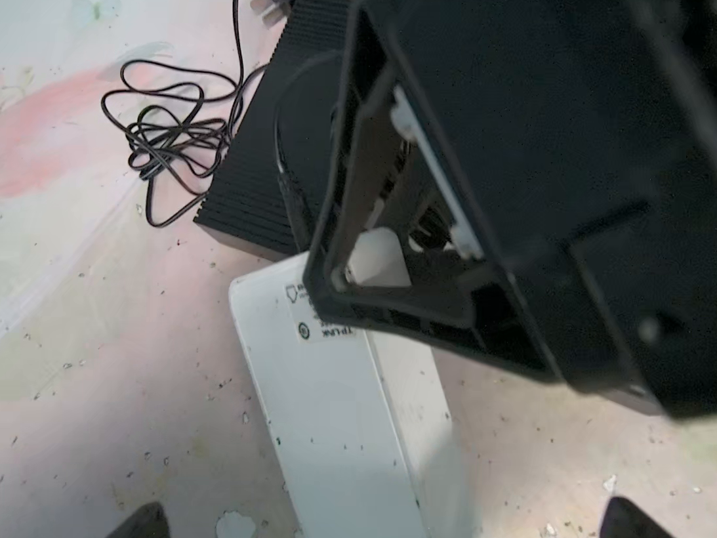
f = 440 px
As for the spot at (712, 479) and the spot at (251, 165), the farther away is the spot at (251, 165).
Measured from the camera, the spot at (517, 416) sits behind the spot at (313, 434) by 3.9 cm.
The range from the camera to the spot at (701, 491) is 16.6 cm.
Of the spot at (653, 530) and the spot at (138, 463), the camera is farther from the spot at (138, 463).
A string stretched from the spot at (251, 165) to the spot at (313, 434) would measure 13.1 cm.
